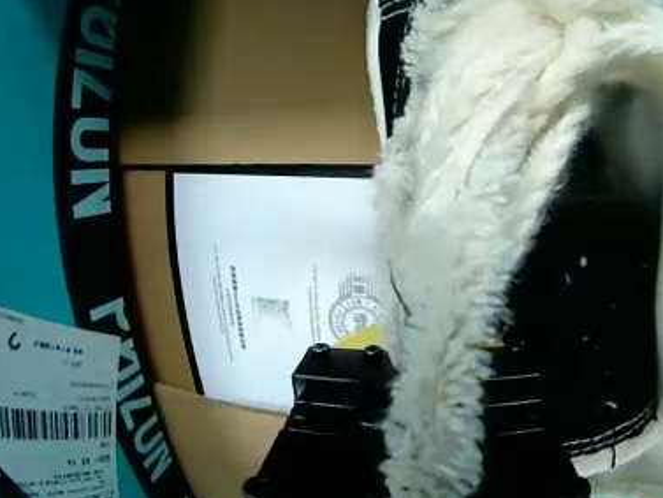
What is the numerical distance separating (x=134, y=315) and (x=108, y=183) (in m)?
0.069

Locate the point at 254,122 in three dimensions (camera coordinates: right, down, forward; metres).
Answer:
(-0.031, -0.047, 0.135)

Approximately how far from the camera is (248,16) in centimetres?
12.4

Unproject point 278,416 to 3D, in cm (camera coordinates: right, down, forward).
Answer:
(-3.0, 8.2, 17.0)

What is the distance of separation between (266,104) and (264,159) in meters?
0.021

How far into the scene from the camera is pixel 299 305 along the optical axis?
15.0cm

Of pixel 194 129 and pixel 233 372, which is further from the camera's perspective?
pixel 233 372

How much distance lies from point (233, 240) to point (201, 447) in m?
0.138

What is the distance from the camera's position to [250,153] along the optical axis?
0.455ft

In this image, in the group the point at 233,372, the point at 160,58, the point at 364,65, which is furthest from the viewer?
the point at 233,372

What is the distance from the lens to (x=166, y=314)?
0.172m

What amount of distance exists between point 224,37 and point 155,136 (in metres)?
0.053

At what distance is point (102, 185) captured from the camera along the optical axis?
14.7cm

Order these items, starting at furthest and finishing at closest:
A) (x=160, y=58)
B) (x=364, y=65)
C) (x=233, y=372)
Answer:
(x=233, y=372)
(x=160, y=58)
(x=364, y=65)

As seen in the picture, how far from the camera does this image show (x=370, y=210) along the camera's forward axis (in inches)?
5.21

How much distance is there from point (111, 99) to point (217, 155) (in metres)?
0.065

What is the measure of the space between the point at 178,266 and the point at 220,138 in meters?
0.062

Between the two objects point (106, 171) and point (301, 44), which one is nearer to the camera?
point (301, 44)

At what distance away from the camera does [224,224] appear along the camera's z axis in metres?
0.150

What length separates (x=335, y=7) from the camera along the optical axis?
4.54 inches

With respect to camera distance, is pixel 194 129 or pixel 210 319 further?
pixel 210 319

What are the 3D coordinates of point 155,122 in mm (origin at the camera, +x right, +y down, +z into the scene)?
(-82, -51, 147)

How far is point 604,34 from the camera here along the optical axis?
34 mm
